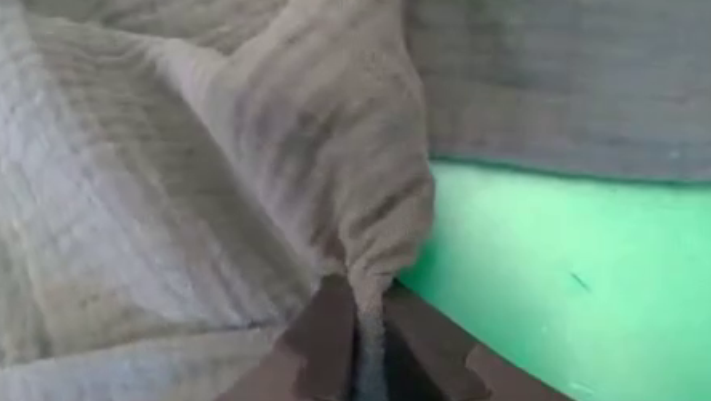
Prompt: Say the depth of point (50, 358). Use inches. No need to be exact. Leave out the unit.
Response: 5

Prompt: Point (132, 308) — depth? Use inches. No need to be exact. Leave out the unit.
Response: 5

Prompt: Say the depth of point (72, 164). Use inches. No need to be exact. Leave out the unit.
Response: 5

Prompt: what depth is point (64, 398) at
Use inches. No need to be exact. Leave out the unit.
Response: 5

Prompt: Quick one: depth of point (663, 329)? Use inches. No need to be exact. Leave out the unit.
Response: 5

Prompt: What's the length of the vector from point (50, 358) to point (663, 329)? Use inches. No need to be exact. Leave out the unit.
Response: 6

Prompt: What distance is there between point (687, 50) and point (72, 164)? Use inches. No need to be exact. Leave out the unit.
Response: 6

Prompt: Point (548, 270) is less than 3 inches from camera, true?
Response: no

